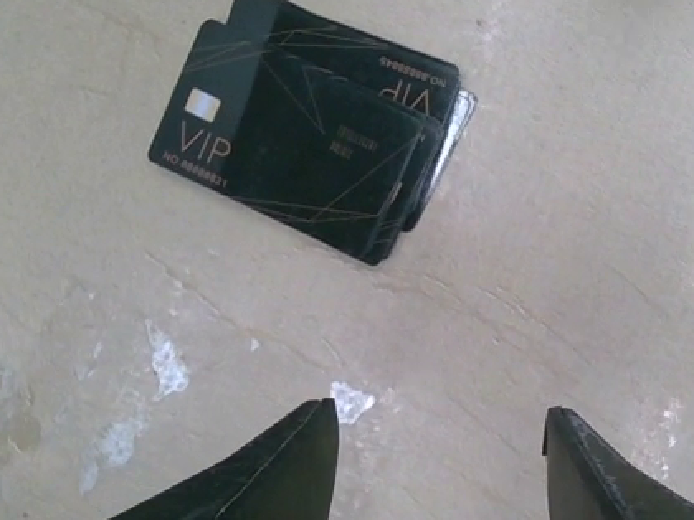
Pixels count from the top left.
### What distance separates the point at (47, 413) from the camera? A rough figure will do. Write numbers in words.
two hundred ninety-four millimetres

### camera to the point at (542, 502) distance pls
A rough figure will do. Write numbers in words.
two hundred sixty millimetres

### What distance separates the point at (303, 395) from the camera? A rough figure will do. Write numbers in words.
two hundred seventy-five millimetres

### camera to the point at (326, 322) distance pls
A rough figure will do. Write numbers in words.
two hundred seventy-two millimetres

